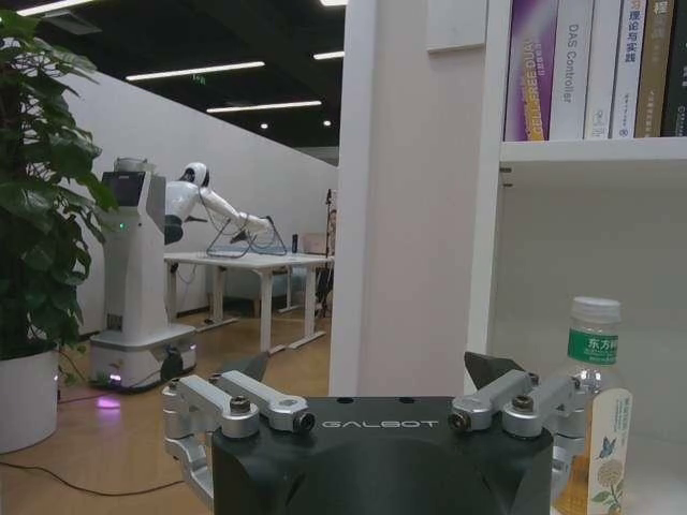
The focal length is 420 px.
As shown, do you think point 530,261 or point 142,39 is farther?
point 142,39

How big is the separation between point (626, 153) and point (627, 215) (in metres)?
0.247

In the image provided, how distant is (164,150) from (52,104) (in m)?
2.235

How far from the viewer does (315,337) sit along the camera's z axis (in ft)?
11.974

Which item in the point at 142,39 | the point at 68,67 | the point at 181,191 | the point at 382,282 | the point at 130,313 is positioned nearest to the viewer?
the point at 382,282

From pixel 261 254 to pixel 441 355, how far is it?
3.082 meters

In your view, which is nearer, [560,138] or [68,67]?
[560,138]

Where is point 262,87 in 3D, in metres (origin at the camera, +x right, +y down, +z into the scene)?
(-1.223, -2.711, 6.522)

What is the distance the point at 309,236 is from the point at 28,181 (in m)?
3.005

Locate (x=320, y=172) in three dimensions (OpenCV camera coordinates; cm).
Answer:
(-32.4, -137.8, 644.5)

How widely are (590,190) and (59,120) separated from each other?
2.106m

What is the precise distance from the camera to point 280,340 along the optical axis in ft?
11.814

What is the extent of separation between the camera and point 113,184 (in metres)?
2.371

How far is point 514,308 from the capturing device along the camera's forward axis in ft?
1.997

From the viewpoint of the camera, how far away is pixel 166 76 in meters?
6.625

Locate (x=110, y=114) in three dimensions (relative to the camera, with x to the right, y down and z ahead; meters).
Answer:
(-1.933, -1.240, 3.517)

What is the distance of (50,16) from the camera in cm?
543.0

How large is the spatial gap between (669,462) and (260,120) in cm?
697.1

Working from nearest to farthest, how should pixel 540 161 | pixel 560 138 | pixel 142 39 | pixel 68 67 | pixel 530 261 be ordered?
1. pixel 540 161
2. pixel 560 138
3. pixel 530 261
4. pixel 68 67
5. pixel 142 39

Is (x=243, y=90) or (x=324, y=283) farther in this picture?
(x=243, y=90)

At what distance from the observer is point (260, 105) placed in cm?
660.8

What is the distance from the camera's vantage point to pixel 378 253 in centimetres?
68.9

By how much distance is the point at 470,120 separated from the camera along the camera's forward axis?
621 millimetres
